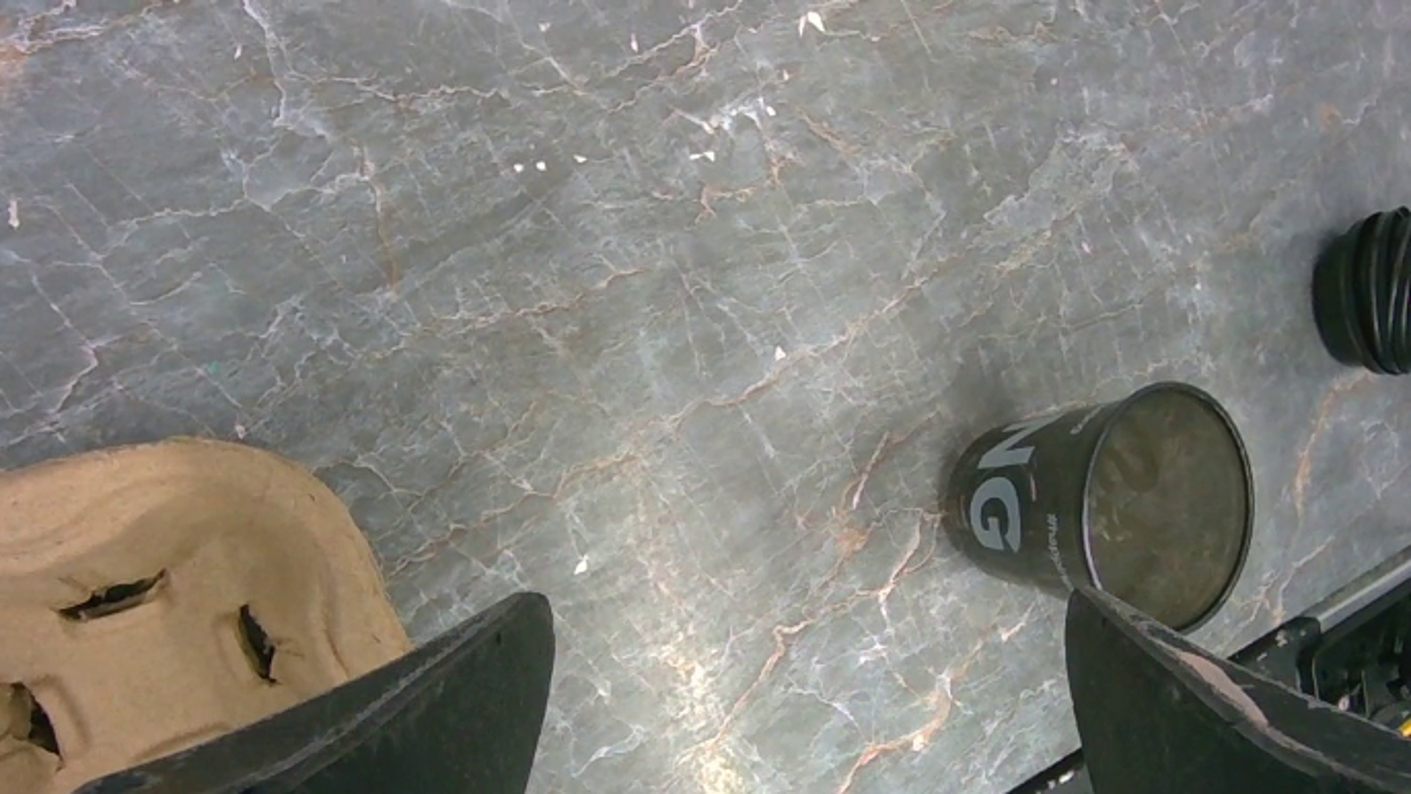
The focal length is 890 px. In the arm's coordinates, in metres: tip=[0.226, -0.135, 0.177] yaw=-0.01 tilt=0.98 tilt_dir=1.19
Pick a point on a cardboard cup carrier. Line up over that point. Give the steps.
Cardboard cup carrier: pixel (136, 597)
Spot straight below the gripper: (567, 552)
Gap right in the picture ~ -0.111 m
Gap up in the picture ~ -0.005 m
Picture right, in the arm's axes = (cos(yaw), sin(yaw)) = (cos(-0.01), sin(-0.01)) = (1.000, -0.010)
Picture up, in the arm's axes = (-sin(yaw), cos(yaw)) = (0.010, 1.000)
Move = gap right * picture right + gap up * picture up = -0.111 * (1.000, -0.010) + (-0.005) * (0.010, 1.000) = (-0.111, -0.004) m
Target = tip + move = (0.226, -0.135) + (-0.111, -0.004) = (0.115, -0.139) m
Distance to move = sqrt((-0.111)**2 + (-0.004)**2) = 0.111 m
Already lined up (within 0.02 m)? 0.111 >= 0.02, so no
